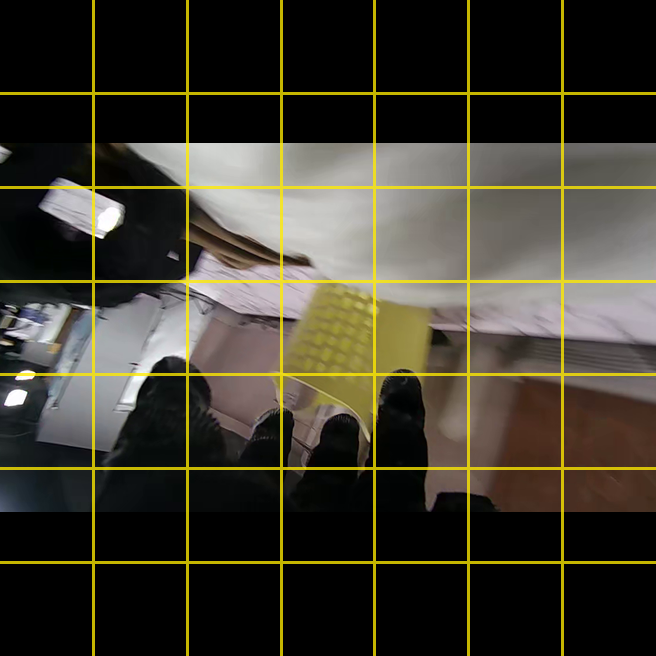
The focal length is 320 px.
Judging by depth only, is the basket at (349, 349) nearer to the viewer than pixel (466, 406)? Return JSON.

{"estimate": true}

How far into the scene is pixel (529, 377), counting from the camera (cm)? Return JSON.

{"estimate_cm": 47.3}

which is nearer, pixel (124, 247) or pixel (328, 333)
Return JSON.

{"estimate": "pixel (124, 247)"}

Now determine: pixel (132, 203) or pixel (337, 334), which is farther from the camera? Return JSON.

{"estimate": "pixel (337, 334)"}

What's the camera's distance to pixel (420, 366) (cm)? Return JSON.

{"estimate_cm": 42.0}

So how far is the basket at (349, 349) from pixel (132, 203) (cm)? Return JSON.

{"estimate_cm": 27.7}

